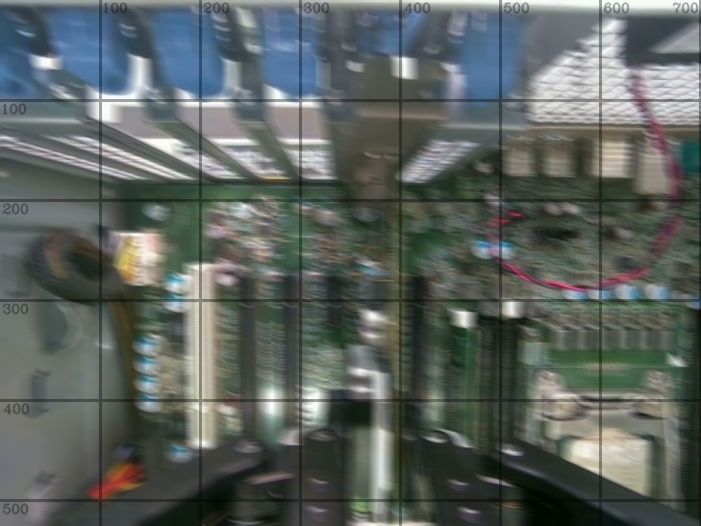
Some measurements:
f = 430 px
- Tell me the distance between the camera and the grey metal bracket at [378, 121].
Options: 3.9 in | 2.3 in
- 3.9 in
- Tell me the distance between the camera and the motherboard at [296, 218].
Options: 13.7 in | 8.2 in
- 8.2 in
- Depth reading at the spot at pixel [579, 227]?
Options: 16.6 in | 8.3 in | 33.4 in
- 8.3 in
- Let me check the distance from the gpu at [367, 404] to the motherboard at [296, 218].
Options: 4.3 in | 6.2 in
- 4.3 in
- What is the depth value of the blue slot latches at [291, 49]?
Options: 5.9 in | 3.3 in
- 3.3 in
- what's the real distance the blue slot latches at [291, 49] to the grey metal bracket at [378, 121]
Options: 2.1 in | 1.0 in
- 1.0 in
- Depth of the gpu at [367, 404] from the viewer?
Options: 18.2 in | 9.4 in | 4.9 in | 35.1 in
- 4.9 in
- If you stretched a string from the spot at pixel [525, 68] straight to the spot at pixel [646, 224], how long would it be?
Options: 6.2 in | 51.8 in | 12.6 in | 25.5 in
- 6.2 in
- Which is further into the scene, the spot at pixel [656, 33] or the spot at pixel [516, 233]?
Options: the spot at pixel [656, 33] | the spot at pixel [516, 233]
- the spot at pixel [516, 233]
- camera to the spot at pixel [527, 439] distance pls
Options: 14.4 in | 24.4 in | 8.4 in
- 8.4 in
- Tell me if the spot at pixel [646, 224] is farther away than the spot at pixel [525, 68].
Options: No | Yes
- Yes
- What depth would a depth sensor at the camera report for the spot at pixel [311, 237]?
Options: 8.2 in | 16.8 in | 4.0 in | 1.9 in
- 8.2 in
